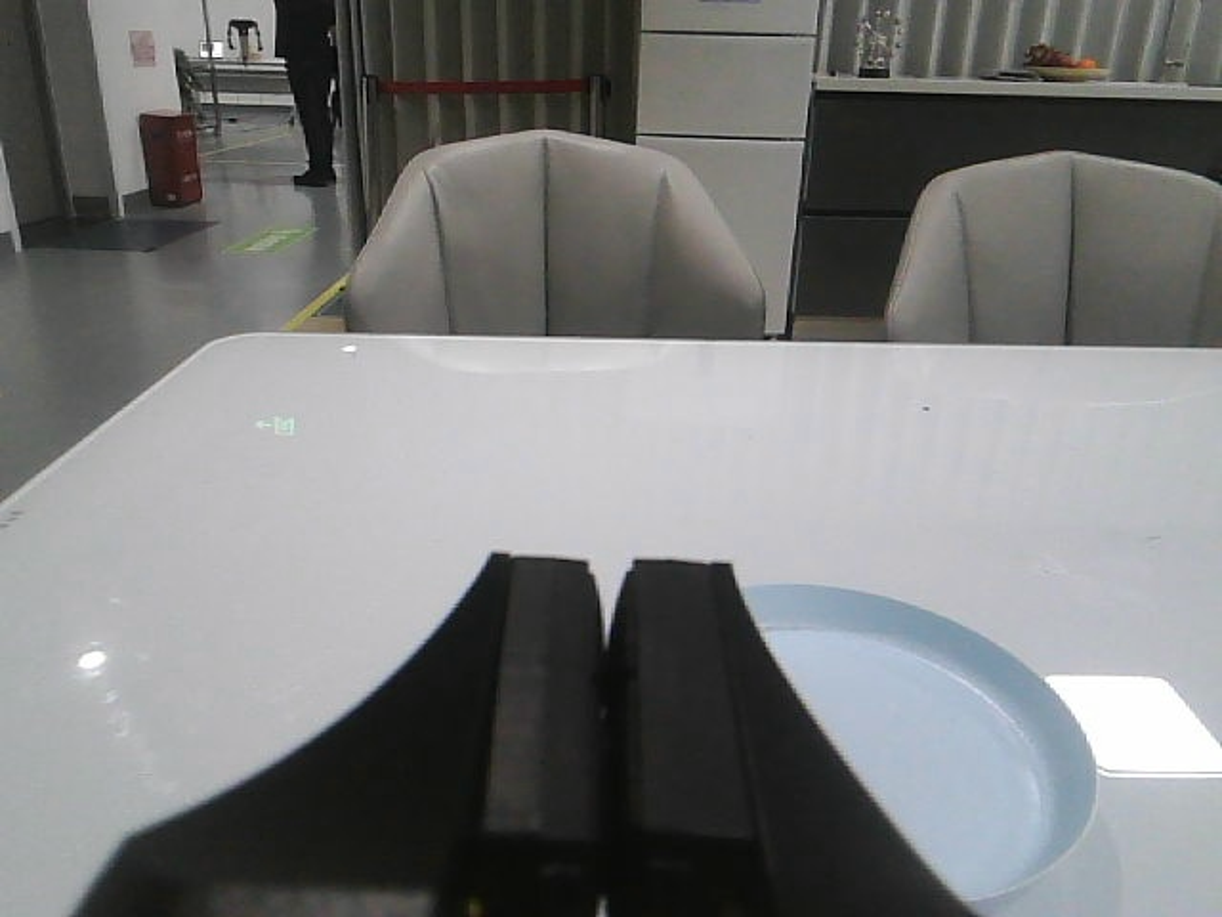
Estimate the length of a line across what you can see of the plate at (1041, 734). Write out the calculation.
Actual size: about 15.3 cm
Opposite edges: (841, 588), (1056, 858)
Apparent size = sqrt((1056 - 841)^2 + (858 - 588)^2) = 345 px
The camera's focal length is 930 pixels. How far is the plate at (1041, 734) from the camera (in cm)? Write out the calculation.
Distance = focal length * actual size / apparent size = 930 * 15.3 / 345 = 41.2 cm
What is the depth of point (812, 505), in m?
0.586
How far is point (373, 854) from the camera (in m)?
0.063
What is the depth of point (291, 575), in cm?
49.6
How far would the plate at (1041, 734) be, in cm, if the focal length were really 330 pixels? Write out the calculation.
Distance = focal length * actual size / apparent size = 330 * 15.3 / 345 = 14.6 cm
